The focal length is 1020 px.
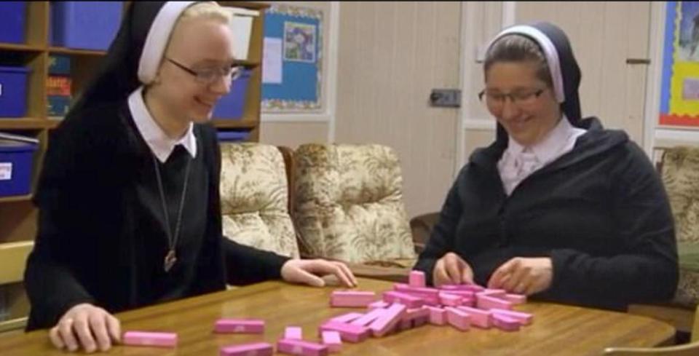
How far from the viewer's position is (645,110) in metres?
4.95

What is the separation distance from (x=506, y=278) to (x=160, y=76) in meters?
0.83

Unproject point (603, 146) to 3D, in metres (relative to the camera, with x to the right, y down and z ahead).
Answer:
(0.59, -0.07, 2.36)

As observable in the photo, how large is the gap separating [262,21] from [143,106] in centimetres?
273

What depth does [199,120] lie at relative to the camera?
2.07m

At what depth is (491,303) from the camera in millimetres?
1995

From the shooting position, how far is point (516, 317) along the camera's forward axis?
1904 millimetres

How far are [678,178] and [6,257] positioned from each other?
7.45 ft

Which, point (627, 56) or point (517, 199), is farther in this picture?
point (627, 56)

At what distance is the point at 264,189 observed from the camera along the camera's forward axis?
358cm

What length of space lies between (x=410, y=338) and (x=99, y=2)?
270 centimetres

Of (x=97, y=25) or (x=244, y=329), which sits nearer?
(x=244, y=329)

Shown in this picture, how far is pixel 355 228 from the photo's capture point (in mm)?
4043

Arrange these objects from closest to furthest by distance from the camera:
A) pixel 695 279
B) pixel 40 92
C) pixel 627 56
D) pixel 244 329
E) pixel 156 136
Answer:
pixel 244 329 → pixel 156 136 → pixel 695 279 → pixel 40 92 → pixel 627 56

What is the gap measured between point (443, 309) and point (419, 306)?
44mm

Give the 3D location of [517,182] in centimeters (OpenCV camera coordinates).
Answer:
(39, 1, 240)

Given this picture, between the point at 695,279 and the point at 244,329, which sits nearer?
the point at 244,329

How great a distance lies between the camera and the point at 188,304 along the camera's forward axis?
1.97 meters

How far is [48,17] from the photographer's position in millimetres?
3838

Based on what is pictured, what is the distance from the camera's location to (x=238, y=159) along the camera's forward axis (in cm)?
352

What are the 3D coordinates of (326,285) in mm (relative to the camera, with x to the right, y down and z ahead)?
(-50, 232, 2221)

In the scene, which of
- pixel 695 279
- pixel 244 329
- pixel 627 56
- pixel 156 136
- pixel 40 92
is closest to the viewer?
pixel 244 329

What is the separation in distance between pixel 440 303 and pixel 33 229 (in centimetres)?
225
